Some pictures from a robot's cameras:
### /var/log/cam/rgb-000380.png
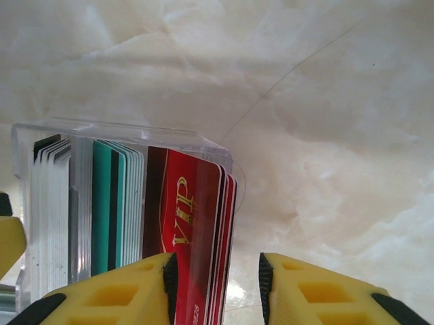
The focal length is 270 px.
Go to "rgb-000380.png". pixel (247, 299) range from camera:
17.0 cm
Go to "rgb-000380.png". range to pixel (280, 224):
16.0 cm
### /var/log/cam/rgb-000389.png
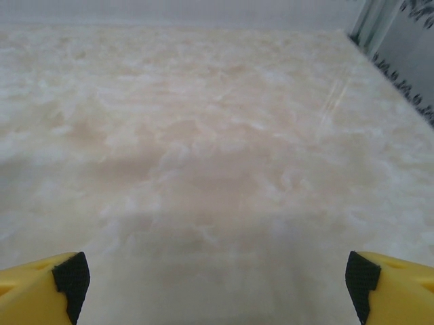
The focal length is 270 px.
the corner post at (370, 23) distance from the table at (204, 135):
37.4 cm
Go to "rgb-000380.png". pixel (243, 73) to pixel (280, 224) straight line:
9.0 cm
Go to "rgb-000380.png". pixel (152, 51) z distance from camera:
15.1 cm
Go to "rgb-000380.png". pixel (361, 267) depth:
16.0 cm
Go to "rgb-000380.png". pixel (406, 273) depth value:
15.8 cm
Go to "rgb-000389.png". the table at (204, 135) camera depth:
24.0 cm
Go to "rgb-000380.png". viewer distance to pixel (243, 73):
14.9 cm
